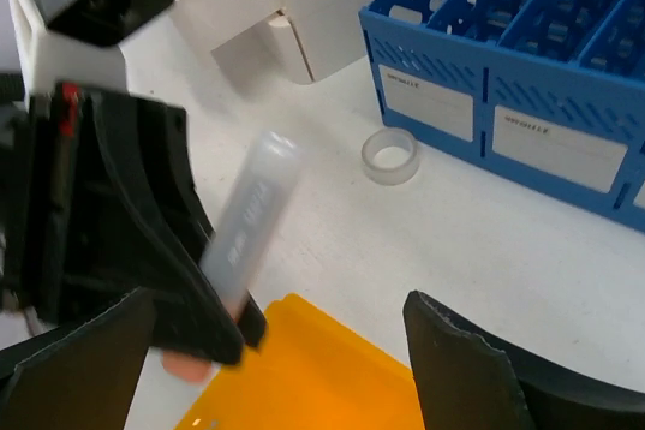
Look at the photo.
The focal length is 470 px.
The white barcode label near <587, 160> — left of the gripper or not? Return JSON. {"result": false}
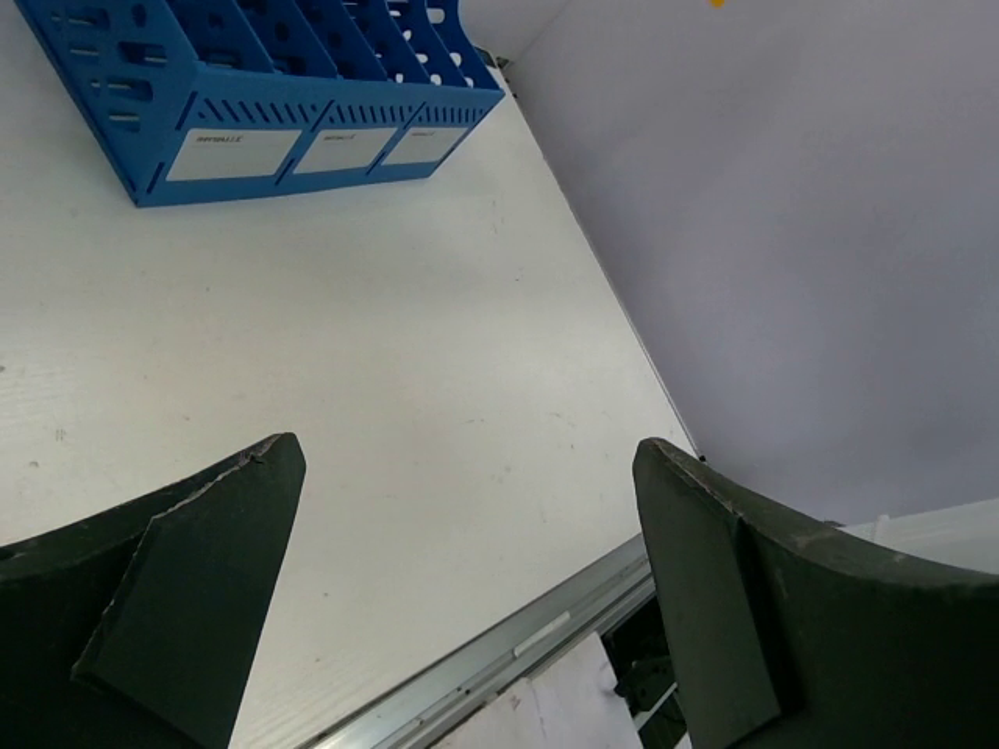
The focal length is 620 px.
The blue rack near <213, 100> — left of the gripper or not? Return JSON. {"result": true}
